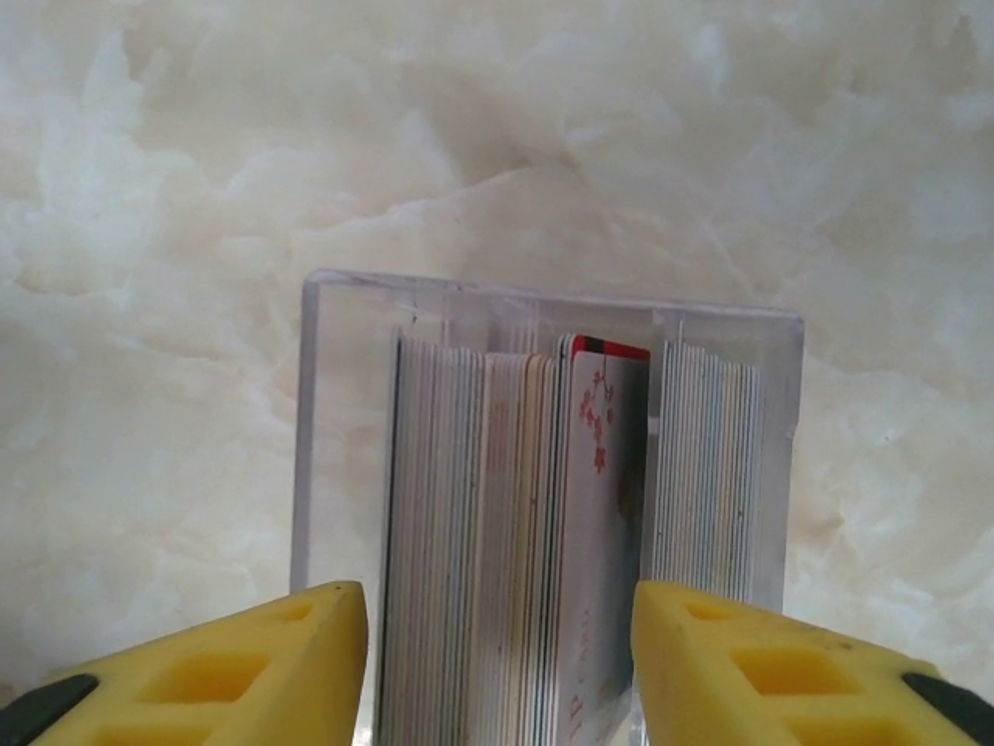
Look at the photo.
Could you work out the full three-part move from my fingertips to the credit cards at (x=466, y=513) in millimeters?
left by 5, then up by 12, then forward by 8
